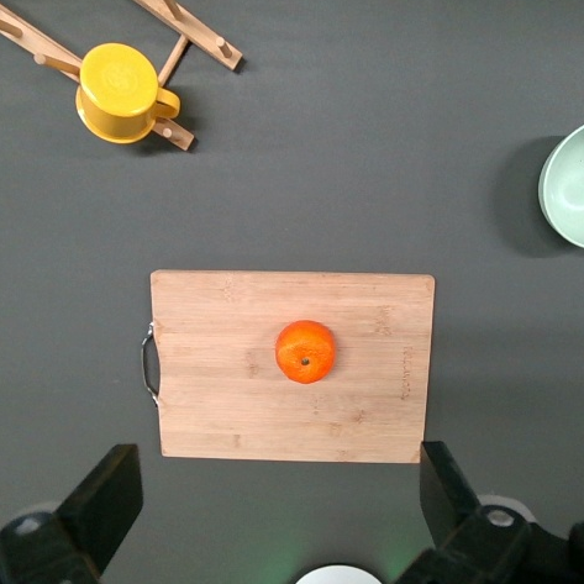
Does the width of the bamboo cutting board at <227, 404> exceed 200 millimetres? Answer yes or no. Yes.
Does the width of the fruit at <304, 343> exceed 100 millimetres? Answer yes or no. No.
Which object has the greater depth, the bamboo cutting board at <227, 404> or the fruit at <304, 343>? The bamboo cutting board.
